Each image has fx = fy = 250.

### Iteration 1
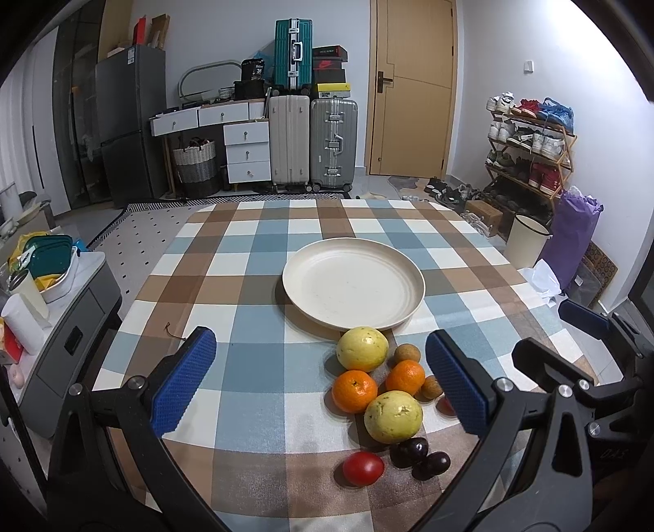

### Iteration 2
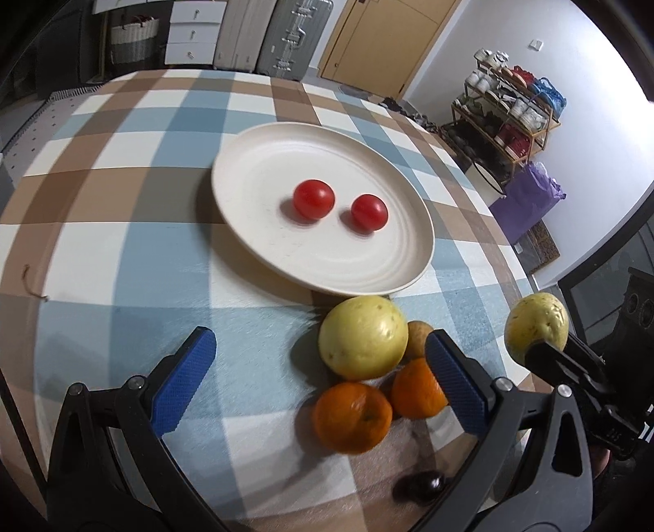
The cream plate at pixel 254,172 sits 20.3 cm from the camera.
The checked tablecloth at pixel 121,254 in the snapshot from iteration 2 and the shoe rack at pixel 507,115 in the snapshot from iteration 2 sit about 169.4 cm from each other.
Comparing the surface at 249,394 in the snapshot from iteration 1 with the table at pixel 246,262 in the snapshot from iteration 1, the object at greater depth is the table at pixel 246,262 in the snapshot from iteration 1.
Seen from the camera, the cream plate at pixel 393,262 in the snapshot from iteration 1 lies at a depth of 39.3 cm.
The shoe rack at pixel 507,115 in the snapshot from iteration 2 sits 97.7 cm from the camera.
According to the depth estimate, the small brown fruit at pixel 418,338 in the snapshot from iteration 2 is 14.9 cm from the camera.
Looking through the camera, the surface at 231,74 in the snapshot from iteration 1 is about 165.3 cm away.
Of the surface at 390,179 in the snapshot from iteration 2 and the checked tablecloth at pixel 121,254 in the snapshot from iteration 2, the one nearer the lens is the checked tablecloth at pixel 121,254 in the snapshot from iteration 2.
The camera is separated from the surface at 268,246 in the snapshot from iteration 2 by 17.1 cm.
